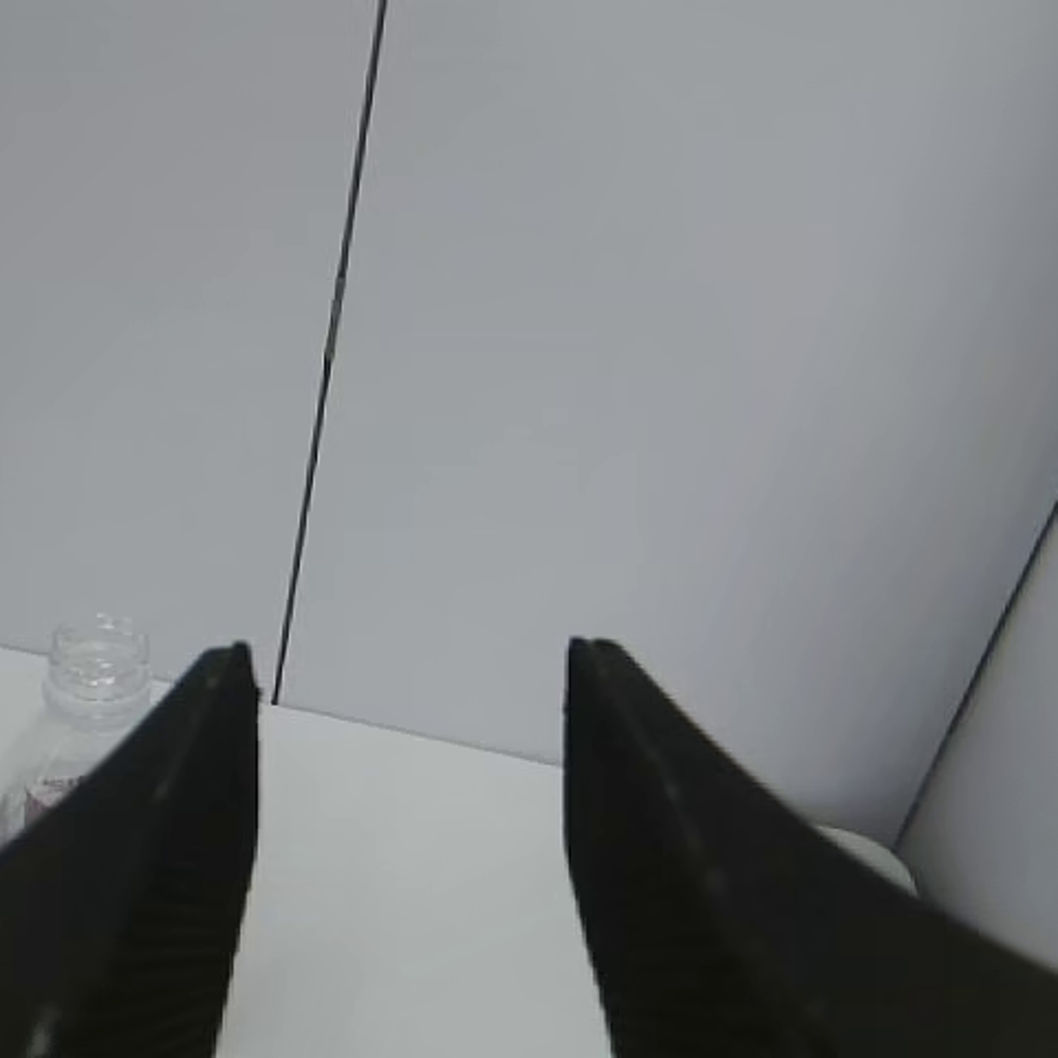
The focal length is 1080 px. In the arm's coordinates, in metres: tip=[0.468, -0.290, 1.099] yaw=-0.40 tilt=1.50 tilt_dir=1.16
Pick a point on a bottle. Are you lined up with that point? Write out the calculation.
Bottle: pixel (98, 662)
Where the gripper would land if lowered vertically: below the picture
Offset right in the picture ≈ -0.056 m
Offset up in the picture ≈ 0.172 m
Picture right, in the arm's axes = (cos(yaw), sin(yaw)) = (cos(-0.40), sin(-0.40)) = (0.921, -0.389)
Picture up, in the arm's axes = (-sin(yaw), cos(yaw)) = (0.389, 0.921)
Move = offset right · picture right + offset up · picture up = -0.056 · (0.921, -0.389) + 0.172 · (0.389, 0.921) = (0.015, 0.180) m
New position = tip + move = (0.468, -0.290) + (0.015, 0.180) = (0.483, -0.110) m
Length of the move = √(0.015² + 0.180²) = 0.181 m
Lined up (within 0.02 m)? 0.181 ≥ 0.02, so no
